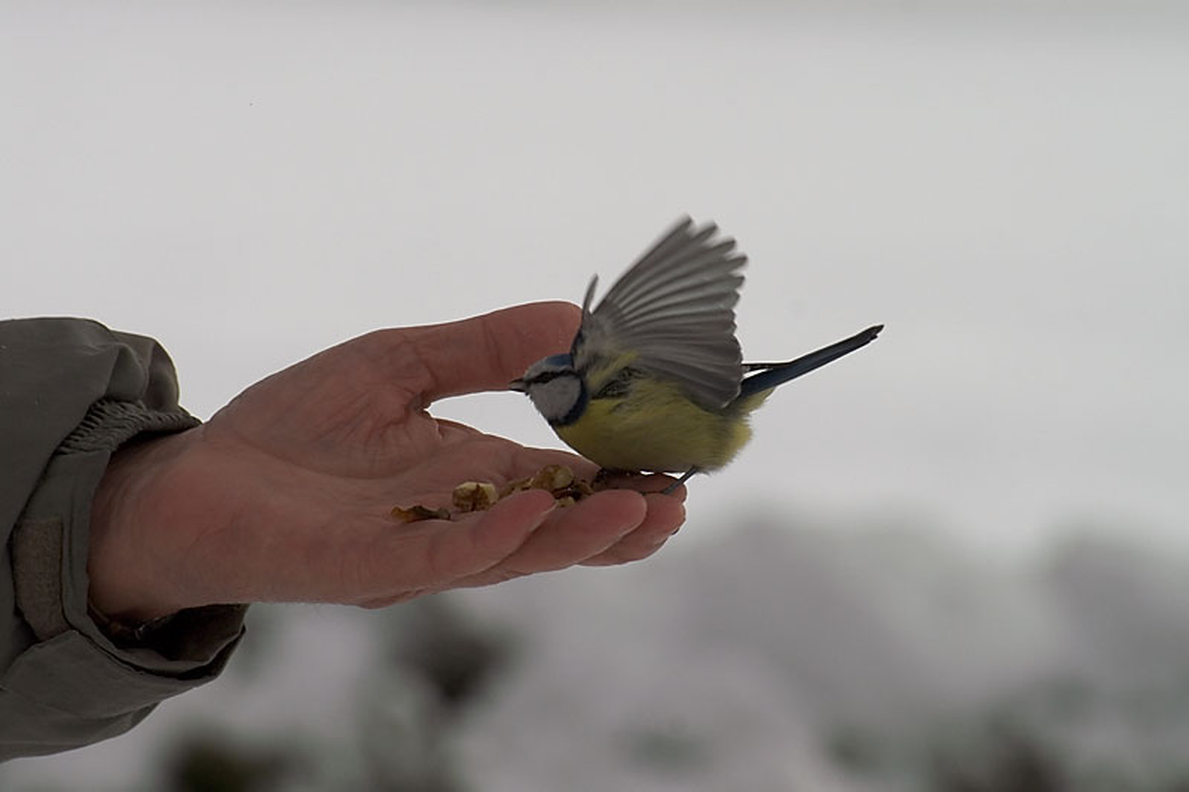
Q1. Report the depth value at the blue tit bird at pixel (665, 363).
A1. I'd say 21.5 inches.

